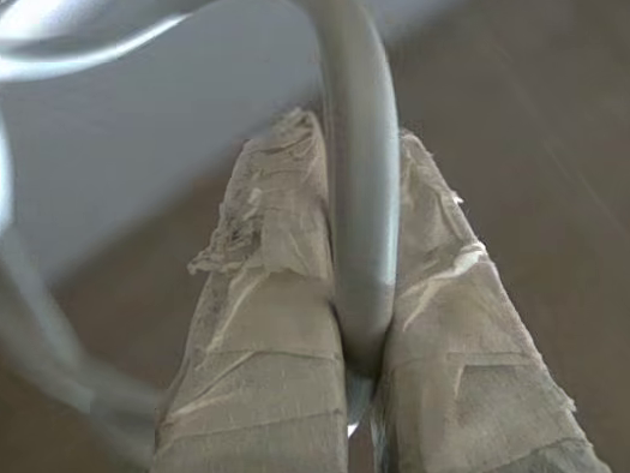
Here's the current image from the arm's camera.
The estimated depth of point (516, 83) from the camera is 1.23 m.
Seen from the camera, point (567, 232) lies at a depth of 1.21 m.
The camera is separated from point (475, 168) by 1.24 m.
The distance between the lens and point (537, 112) is 1.22 m.
Point (573, 232) lies at roughly 1.20 m from the camera.
